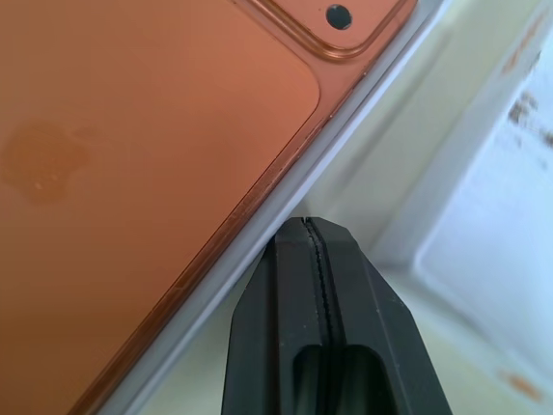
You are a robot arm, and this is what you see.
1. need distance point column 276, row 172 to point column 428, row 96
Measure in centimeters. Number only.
5.9
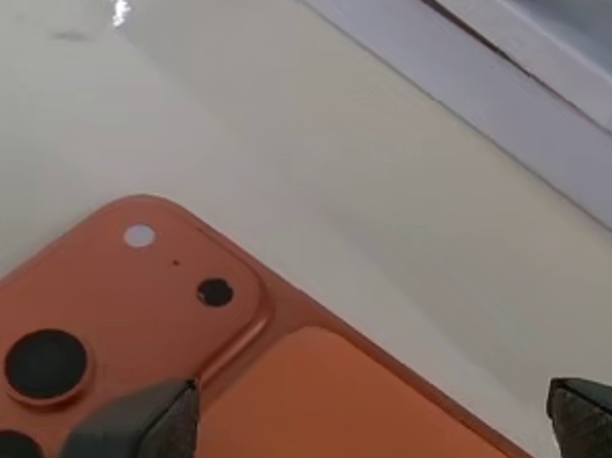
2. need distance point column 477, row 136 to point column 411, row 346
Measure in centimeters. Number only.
6.6
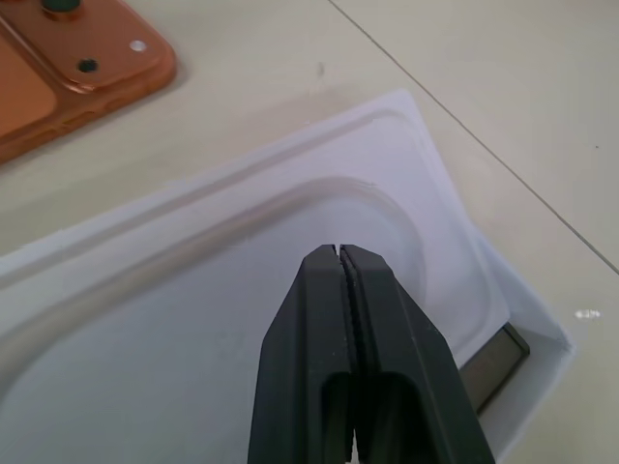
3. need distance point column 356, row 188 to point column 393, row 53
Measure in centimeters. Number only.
10.5
